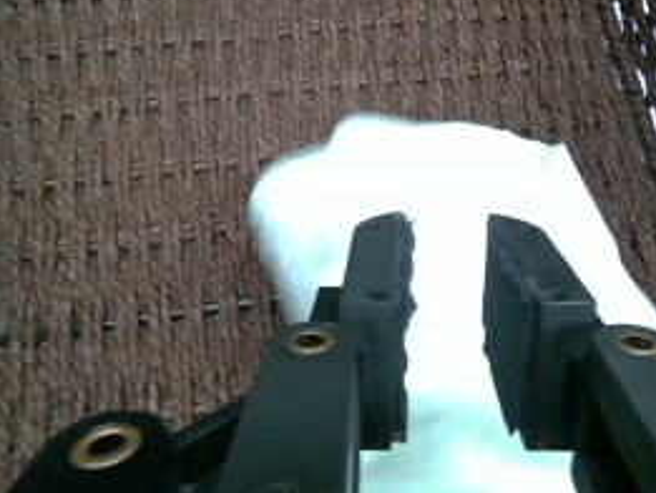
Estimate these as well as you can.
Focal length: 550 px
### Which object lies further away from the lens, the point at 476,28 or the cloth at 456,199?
The point at 476,28

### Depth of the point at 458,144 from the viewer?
~176 millimetres

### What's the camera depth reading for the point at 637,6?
~193 millimetres

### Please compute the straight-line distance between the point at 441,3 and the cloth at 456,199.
~100 millimetres

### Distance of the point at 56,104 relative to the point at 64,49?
~24 millimetres

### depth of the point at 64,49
~218 millimetres

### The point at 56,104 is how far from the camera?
~209 millimetres

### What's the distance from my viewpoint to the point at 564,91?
~201 millimetres

